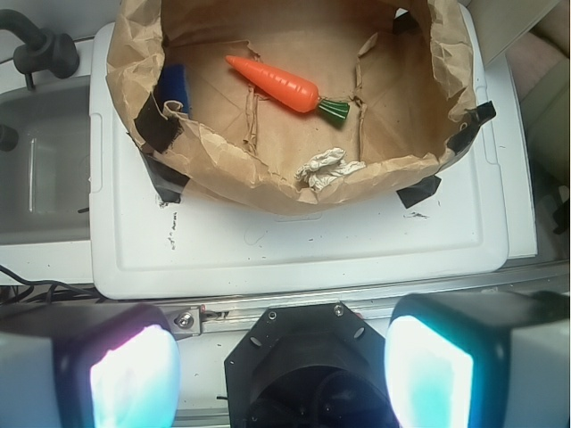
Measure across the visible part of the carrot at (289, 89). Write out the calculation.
True size: about 13.3 cm
Edges: (225, 57), (345, 117)
Apparent size = sqrt((345 - 225)^2 + (117 - 57)^2) = 134 px
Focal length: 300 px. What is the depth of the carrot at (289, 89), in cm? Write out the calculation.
Distance = focal length * true size / apparent size = 300 * 13.3 / 134 = 29.8 cm
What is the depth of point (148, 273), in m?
0.28
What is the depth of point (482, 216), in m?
0.28
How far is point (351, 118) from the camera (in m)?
0.29
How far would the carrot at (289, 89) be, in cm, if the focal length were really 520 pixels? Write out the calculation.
Distance = focal length * true size / apparent size = 520 * 13.3 / 134 = 51.6 cm
